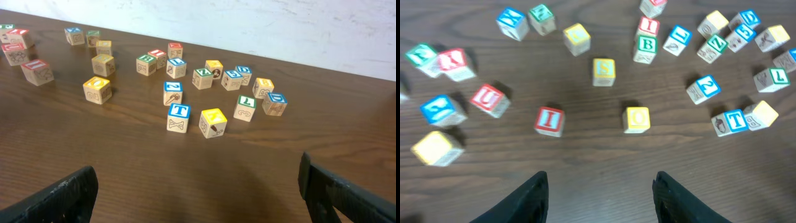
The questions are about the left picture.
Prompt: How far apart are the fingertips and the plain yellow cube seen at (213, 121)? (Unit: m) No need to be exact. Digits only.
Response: 0.19

